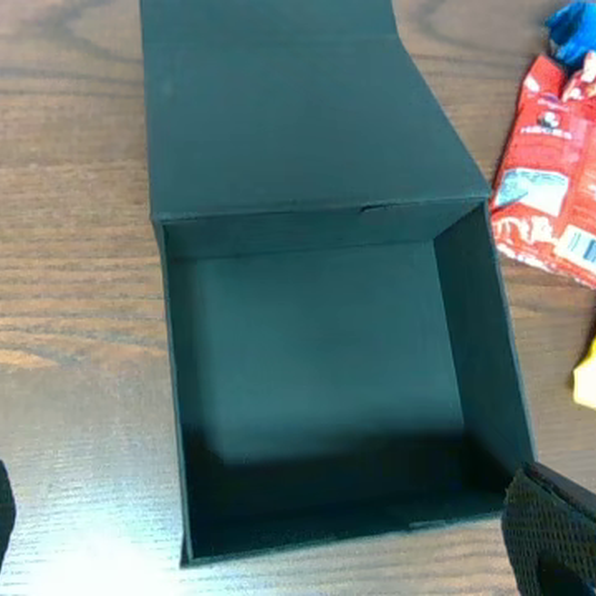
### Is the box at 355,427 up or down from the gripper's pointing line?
Down

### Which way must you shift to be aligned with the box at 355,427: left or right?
Right

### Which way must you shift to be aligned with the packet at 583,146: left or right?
Right

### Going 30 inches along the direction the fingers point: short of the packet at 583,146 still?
Nope

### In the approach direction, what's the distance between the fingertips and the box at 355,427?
8.6 inches

